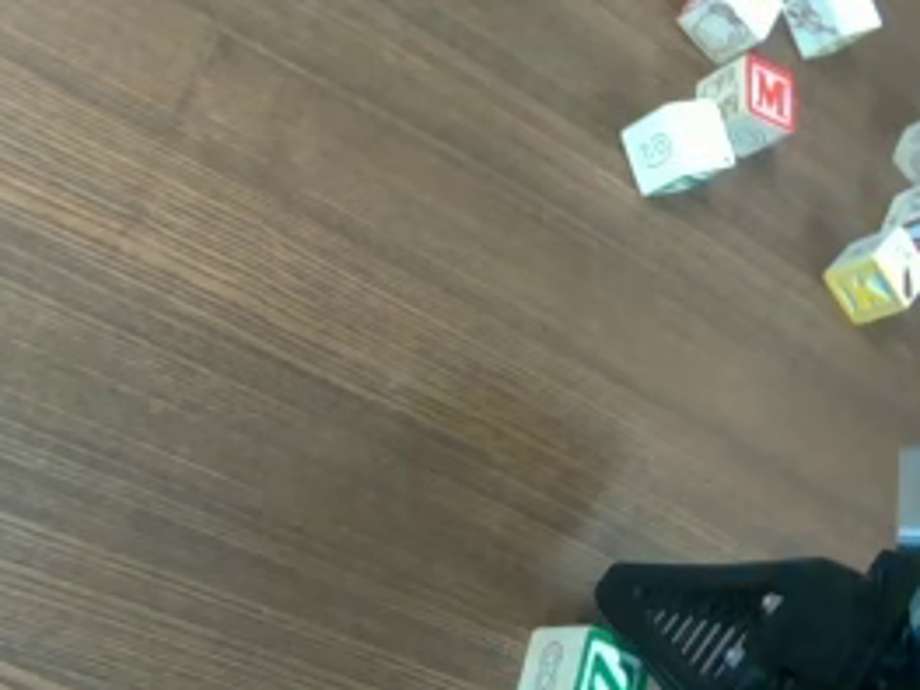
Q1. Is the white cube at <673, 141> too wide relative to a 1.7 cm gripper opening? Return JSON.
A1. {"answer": true}

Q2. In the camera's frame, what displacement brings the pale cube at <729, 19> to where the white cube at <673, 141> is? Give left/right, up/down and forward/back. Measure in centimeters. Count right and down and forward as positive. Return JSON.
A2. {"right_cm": -3.7, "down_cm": 6.3, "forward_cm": -4.3}

